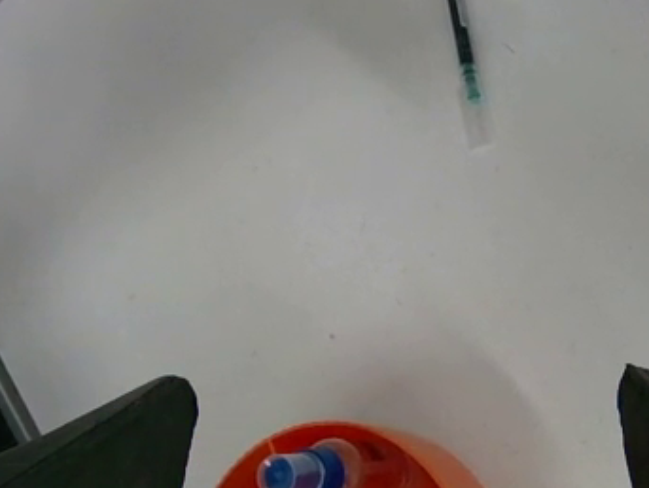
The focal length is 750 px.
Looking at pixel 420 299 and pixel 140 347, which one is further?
pixel 140 347

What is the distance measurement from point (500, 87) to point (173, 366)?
28.7cm

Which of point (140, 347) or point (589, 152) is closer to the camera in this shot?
point (589, 152)

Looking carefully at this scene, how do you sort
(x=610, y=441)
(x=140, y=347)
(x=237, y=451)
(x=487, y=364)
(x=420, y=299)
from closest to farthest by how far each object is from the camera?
(x=610, y=441)
(x=487, y=364)
(x=420, y=299)
(x=237, y=451)
(x=140, y=347)

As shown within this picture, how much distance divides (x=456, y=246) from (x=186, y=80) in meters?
0.26

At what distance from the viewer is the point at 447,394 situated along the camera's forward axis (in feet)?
1.42

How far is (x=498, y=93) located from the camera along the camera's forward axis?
47.0cm

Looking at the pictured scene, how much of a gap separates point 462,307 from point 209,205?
20.6 centimetres

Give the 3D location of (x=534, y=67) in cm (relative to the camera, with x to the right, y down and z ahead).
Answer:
(13.2, -11.1, 46.4)

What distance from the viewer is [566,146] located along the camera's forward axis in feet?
1.44

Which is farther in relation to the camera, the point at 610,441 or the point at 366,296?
the point at 366,296

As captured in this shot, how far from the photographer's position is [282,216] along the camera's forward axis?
51.9 centimetres

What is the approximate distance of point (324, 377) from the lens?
472 mm

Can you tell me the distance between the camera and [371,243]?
1.583ft

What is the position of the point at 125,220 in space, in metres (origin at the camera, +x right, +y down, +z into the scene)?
(-0.145, -0.017, 0.581)

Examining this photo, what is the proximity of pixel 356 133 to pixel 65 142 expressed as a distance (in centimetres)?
25.7

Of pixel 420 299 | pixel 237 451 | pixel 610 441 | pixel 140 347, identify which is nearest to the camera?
pixel 610 441

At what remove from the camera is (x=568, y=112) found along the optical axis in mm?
445

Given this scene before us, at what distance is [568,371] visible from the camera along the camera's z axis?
0.40 m

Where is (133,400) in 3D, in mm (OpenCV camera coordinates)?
(-32, 26, 130)

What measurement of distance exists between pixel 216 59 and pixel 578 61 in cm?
27.1

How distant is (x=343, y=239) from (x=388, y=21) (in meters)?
0.16

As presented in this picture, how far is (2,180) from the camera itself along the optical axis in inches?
25.73
